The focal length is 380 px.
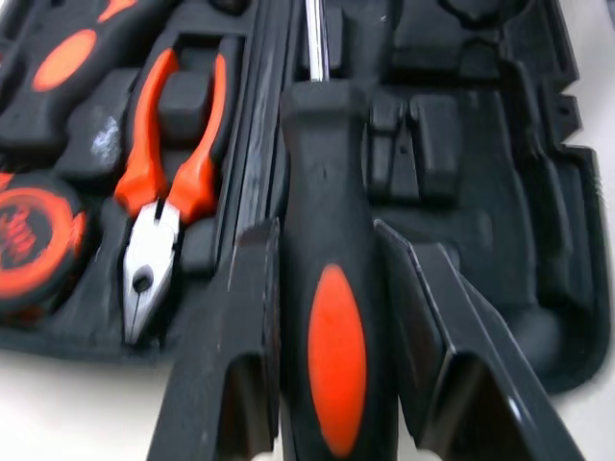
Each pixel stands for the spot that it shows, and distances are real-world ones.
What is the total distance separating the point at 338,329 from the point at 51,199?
0.404 feet

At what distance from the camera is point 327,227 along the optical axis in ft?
0.264

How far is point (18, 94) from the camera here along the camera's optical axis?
15.2 cm

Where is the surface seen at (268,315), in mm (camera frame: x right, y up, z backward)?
(-6, -14, -61)

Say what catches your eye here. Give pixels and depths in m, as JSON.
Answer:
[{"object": "screwdriver", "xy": [332, 355], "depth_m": 0.067}]

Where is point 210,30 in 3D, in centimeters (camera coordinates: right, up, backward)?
(-4.3, 9.0, -16.8)

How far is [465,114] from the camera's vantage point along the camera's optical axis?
0.570ft

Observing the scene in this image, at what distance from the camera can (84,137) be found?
0.147m

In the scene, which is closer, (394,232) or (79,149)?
(394,232)

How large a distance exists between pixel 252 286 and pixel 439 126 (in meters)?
0.129

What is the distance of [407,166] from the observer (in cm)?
15.9

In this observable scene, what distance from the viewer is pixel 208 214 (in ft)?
0.444

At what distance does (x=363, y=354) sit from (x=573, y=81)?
0.180 metres

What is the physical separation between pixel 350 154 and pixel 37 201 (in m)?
0.117

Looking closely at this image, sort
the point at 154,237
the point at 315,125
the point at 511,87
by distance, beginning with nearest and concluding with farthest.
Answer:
the point at 315,125, the point at 154,237, the point at 511,87

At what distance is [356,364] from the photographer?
0.066 meters

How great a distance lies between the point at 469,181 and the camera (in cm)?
16.1

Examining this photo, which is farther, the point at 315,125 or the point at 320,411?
the point at 315,125
